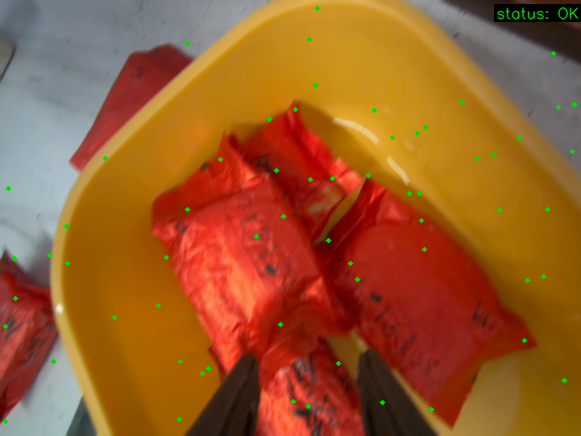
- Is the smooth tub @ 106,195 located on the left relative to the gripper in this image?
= yes
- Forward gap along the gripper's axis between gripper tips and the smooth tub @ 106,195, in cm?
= 3.6
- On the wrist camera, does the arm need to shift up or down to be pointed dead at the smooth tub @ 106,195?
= up
